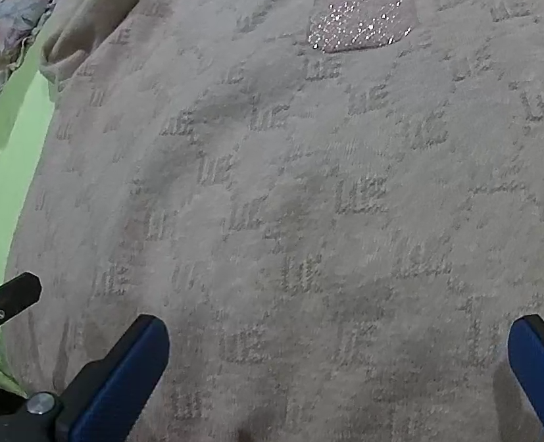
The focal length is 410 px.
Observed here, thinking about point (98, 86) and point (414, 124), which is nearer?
point (414, 124)

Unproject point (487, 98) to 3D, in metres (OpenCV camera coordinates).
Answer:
(0.105, -0.060, 0.173)

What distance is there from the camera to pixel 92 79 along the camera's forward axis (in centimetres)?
37.1

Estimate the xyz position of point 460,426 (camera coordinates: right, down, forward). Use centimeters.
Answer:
(6.6, 7.7, 12.3)

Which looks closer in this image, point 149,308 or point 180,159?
point 149,308

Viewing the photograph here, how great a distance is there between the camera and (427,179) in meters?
0.175

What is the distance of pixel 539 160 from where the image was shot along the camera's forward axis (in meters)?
0.143

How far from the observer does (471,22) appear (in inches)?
7.85

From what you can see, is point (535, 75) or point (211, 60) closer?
point (535, 75)

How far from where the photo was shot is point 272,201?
219 mm

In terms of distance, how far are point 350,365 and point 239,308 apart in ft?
0.214

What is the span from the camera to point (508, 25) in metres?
0.181

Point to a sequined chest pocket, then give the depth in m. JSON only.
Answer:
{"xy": [364, 21], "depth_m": 0.256}

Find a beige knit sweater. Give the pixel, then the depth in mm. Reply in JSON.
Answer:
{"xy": [341, 176], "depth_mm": 203}

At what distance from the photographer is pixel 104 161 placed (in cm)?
31.3

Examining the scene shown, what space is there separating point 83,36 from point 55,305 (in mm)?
302

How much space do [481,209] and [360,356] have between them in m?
0.080

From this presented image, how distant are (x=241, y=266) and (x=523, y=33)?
0.201m

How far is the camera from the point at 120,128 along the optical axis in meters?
0.326
